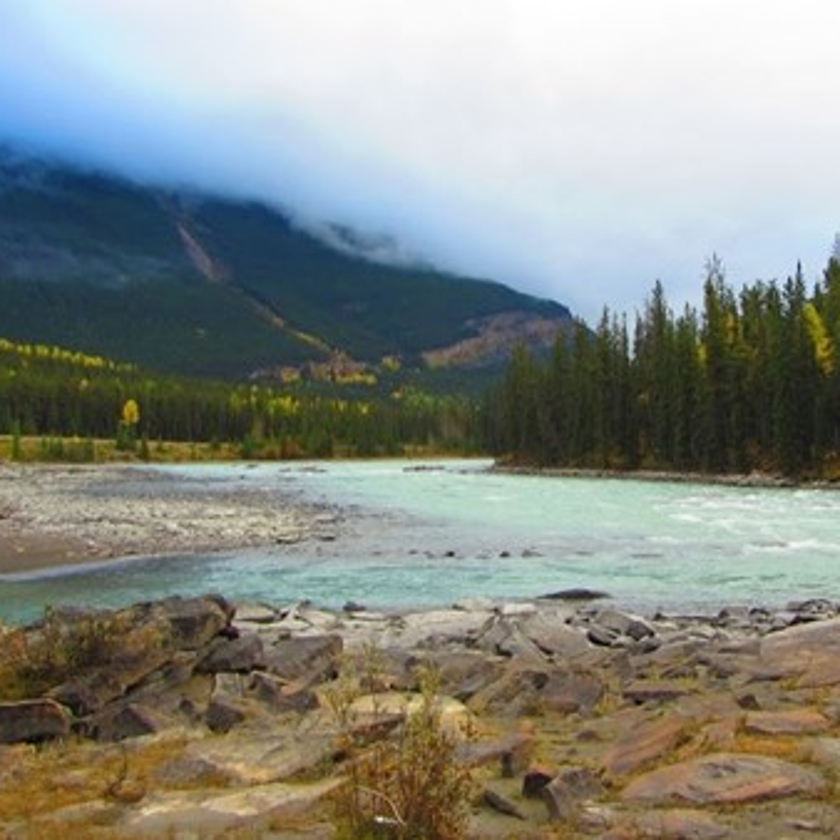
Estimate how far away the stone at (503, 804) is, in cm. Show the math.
Edge pixels: (480, 793), (527, 818)
Actual size ≈ 39.6 cm
Size in pixels = √((527 - 480)² + (818 - 793)²) = 53 px
Focal length ≈ 1030 px
Distance = focal length · actual size / size in pixels = 1030 · 39.6 / 53 = 769.6 cm
